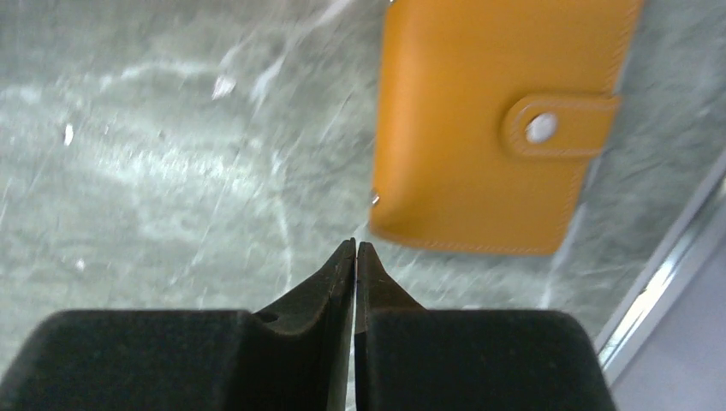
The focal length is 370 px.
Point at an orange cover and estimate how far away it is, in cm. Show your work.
Position in the image: (492, 63)
Edge pixels: (378, 112), (609, 130)
Size in the image = sqrt((609 - 378)^2 + (130 - 112)^2) = 232 px
Real size: about 8.0 cm
Depth = focal length * real size / size in the image = 370 * 8.0 / 232 = 12.8 cm
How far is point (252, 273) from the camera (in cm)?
18.0
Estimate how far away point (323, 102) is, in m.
0.15
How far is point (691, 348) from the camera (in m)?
0.19
